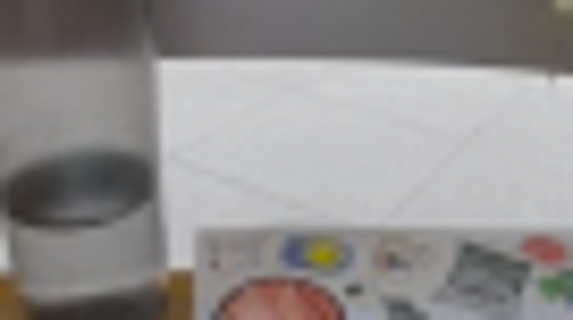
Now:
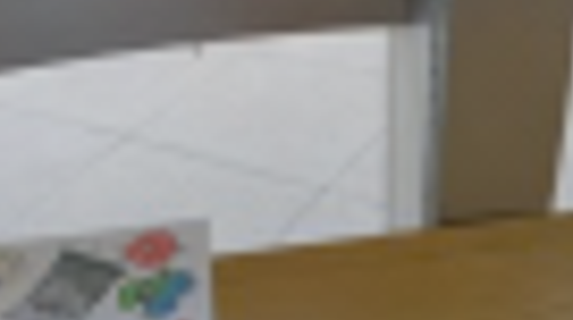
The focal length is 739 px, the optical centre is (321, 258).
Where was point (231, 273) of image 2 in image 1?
out of view
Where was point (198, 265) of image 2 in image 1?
out of view
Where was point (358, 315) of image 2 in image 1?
out of view
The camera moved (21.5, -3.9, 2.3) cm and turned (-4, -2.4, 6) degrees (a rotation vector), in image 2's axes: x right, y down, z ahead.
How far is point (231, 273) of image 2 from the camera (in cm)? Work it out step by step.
Same point in image 1: out of view, so can't triangulate
Depth ≈ 33.9 cm
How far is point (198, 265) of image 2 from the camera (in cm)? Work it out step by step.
Same point in image 1: out of view, so can't triangulate
Depth ≈ 34.1 cm
